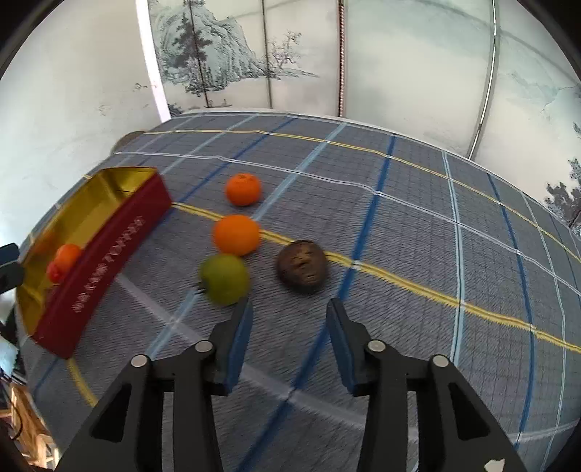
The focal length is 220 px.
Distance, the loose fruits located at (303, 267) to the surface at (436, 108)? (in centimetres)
~72.7cm
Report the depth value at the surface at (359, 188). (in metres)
~0.238m
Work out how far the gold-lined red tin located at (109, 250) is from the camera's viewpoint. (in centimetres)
~16.4cm
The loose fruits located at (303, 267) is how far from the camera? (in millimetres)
~149mm
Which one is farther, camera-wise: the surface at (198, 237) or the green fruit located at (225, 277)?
the surface at (198, 237)
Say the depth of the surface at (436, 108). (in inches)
~19.2in
